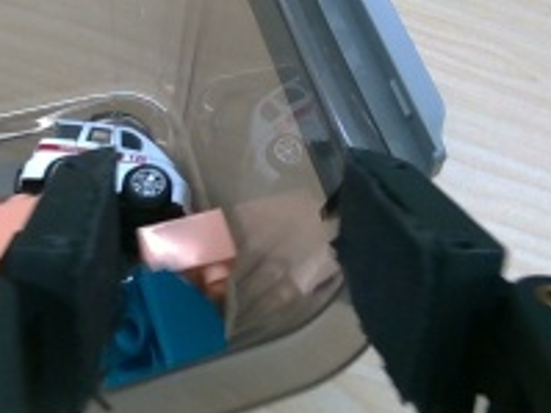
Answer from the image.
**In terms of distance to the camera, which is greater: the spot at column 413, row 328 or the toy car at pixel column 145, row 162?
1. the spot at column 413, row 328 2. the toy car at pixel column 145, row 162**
2

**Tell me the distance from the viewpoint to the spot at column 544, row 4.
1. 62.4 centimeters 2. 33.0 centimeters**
2

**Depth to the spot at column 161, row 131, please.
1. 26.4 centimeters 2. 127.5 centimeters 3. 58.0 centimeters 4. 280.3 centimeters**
1

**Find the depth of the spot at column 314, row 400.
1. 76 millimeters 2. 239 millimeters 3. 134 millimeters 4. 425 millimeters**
2

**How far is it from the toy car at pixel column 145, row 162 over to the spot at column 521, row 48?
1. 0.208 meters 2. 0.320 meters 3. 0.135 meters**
1

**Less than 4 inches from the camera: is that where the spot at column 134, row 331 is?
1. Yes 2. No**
2

